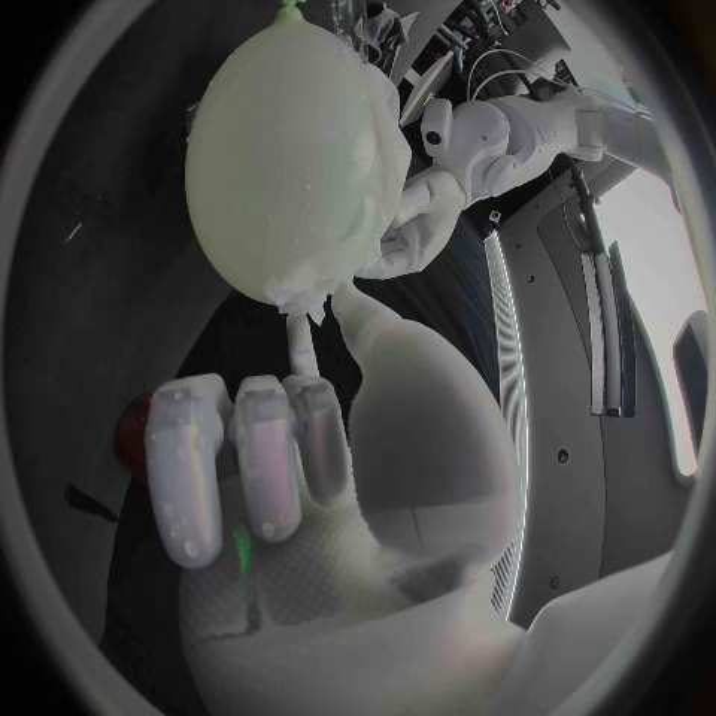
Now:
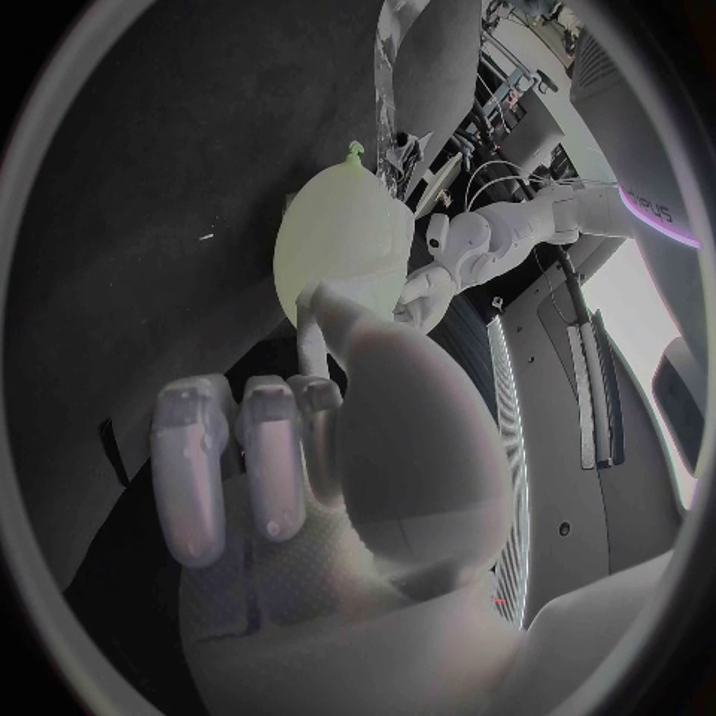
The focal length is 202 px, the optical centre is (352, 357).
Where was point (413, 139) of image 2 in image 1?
[393, 15]
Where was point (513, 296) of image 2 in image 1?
[513, 210]
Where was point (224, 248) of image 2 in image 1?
[108, 227]
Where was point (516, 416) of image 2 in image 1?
[516, 342]
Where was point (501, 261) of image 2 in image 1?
[523, 168]
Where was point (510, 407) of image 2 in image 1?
[509, 328]
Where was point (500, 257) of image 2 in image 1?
[522, 162]
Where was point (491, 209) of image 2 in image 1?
[505, 102]
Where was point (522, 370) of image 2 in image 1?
[522, 289]
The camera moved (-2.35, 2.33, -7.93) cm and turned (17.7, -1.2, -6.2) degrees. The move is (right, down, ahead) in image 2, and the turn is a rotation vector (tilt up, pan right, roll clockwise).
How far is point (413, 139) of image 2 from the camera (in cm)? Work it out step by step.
In image 1: (393, 15)
Lens distortion: too large to triangulate
Depth by eye: about 30.6 cm
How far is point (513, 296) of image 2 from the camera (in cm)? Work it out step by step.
In image 1: (513, 210)
Lens distortion: too large to triangulate
Depth by eye: about 219.4 cm
